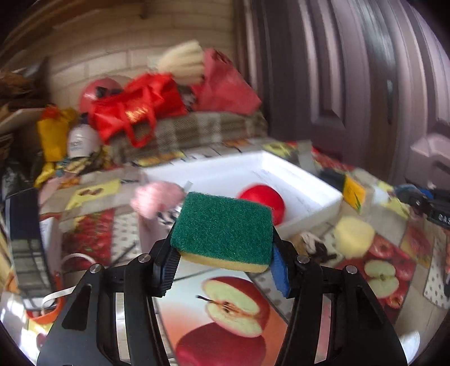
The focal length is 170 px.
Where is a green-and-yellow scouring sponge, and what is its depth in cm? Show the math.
Pixel: (223, 229)
Endpoints: (174, 224), (272, 240)
Size in pixels = √((272 - 174)² + (240 - 224)²) = 99 px
True size ≈ 5.9 cm
Depth = focal length · true size / size in pixels = 170 · 5.9 / 99 = 10.1 cm
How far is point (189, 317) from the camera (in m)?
0.127
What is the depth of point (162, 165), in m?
0.502
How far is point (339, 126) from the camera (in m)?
0.630
